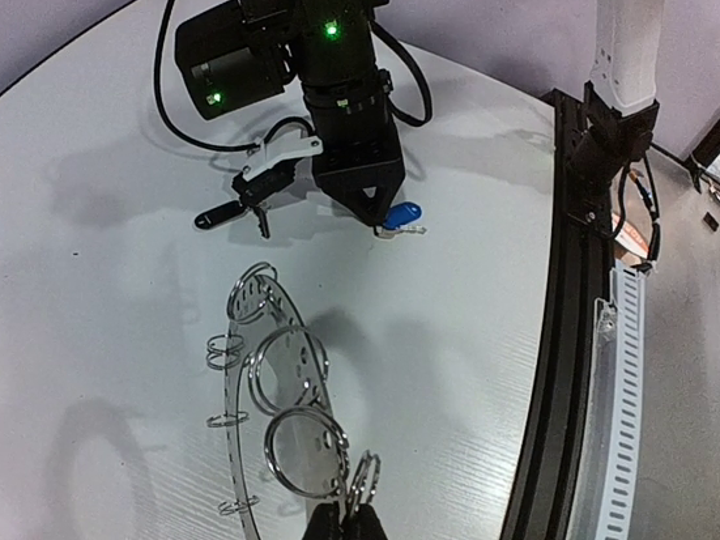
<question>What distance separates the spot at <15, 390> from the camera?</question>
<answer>The spot at <15, 390> has a depth from the camera of 26.1 centimetres.</answer>
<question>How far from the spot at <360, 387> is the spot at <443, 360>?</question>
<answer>The straight-line distance between the spot at <443, 360> and the spot at <360, 387> is 7.4 centimetres.</answer>
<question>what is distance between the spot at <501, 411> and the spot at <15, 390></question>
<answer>In the real scene, the spot at <501, 411> and the spot at <15, 390> are separated by 38.5 centimetres, point to point.</answer>
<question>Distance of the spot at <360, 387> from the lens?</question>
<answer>From the lens, the spot at <360, 387> is about 32.7 centimetres away.</answer>
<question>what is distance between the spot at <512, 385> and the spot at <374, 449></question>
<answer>The 3D distance between the spot at <512, 385> and the spot at <374, 449> comes to 13.2 centimetres.</answer>
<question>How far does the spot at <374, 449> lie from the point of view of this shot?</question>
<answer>The photo places the spot at <374, 449> at a depth of 30.3 centimetres.</answer>
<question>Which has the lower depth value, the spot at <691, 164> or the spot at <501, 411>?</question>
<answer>Looking at the spot at <691, 164> and the spot at <501, 411>, the camera sits closer to the spot at <501, 411>.</answer>
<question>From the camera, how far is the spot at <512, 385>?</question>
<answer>The spot at <512, 385> is at a depth of 35.4 centimetres.</answer>
